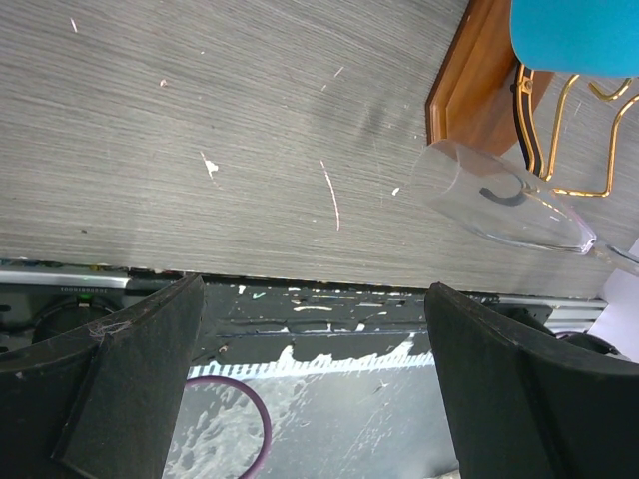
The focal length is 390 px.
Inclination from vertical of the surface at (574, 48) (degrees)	13 degrees
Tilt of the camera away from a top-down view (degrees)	39 degrees
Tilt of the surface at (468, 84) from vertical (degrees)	84 degrees
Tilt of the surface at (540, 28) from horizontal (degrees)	81 degrees
